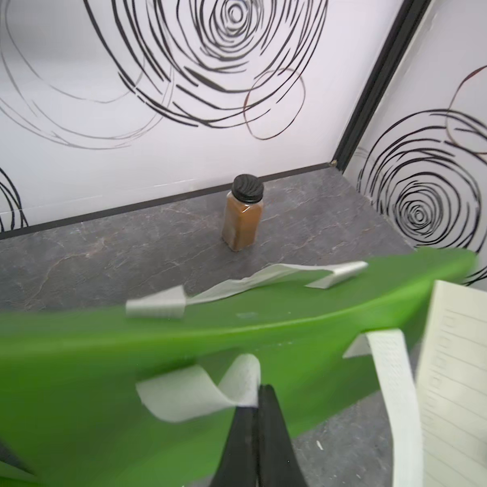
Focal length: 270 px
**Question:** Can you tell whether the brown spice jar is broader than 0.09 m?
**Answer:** No.

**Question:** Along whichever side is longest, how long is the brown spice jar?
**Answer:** Probably 0.111 m.

